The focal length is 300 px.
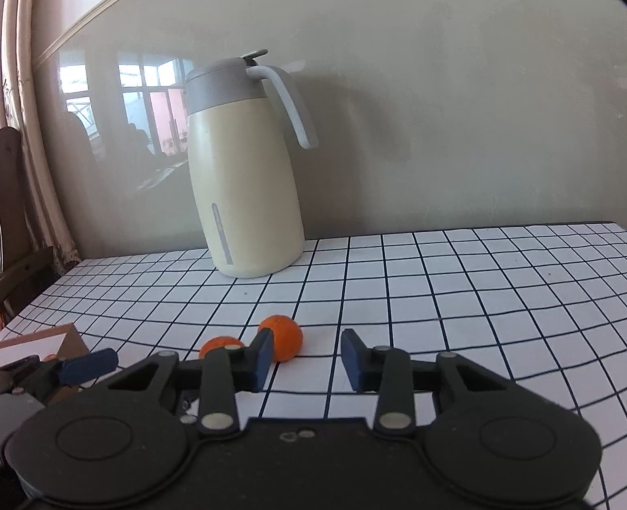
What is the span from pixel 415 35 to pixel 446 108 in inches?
4.64

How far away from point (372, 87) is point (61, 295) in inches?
25.15

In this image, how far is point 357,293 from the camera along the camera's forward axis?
315mm

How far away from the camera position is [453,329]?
238 millimetres

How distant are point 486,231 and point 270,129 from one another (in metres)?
0.33

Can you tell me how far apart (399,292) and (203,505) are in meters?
0.29

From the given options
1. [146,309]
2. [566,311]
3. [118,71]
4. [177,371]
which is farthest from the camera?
[118,71]

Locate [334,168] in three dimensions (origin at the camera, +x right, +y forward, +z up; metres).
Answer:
(0.032, 0.437, 0.129)

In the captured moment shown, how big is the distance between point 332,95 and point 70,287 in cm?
57.7

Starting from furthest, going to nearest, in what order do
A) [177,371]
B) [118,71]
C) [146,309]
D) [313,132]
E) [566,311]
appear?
[118,71] → [146,309] → [313,132] → [566,311] → [177,371]

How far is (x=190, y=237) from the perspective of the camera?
1.731ft

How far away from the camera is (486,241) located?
1.203 ft

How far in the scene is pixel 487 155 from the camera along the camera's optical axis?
38.5 cm

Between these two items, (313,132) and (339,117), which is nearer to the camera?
(313,132)

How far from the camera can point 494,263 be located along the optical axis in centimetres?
31.6

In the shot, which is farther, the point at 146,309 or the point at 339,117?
the point at 339,117

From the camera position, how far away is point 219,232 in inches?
13.75

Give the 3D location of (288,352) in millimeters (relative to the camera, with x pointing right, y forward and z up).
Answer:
(-20, 232, -77)

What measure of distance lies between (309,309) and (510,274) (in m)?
0.23

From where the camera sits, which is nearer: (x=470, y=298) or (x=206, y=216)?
(x=470, y=298)

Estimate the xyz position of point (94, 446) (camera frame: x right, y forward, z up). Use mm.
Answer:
(-42, 38, -37)

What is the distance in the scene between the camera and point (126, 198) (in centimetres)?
51.8

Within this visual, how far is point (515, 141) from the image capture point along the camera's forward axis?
0.36m
